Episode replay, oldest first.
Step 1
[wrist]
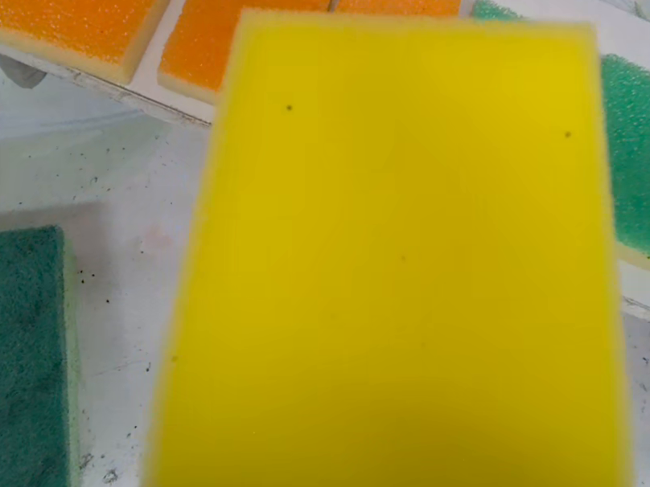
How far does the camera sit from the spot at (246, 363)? Approximately 8.3 cm.
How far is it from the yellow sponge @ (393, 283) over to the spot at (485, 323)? Approximately 1.5 cm.
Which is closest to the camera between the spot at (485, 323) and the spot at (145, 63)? The spot at (485, 323).
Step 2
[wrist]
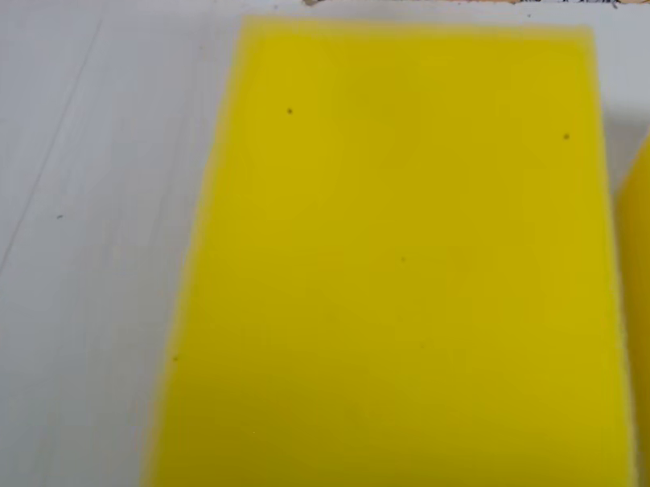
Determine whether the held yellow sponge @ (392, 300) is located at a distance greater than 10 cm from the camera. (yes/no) No.
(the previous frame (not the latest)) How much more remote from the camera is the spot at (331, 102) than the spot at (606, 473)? Approximately 2.1 cm.
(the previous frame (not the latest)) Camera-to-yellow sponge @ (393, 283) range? Approximately 8.3 cm.
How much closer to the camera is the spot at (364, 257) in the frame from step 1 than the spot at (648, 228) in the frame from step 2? 3.3 cm.
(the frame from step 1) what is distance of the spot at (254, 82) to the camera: Approximately 9.7 cm.
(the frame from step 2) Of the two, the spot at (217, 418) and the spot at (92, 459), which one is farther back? The spot at (92, 459).
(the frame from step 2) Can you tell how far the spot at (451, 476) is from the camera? Approximately 7.5 cm.
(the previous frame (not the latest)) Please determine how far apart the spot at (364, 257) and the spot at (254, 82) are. Approximately 3.6 cm.
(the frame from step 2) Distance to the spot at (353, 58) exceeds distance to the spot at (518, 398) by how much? Approximately 2.1 cm.
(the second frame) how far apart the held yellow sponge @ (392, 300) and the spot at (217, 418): Approximately 2.9 cm.
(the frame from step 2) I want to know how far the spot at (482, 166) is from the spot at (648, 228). Approximately 5.9 cm.
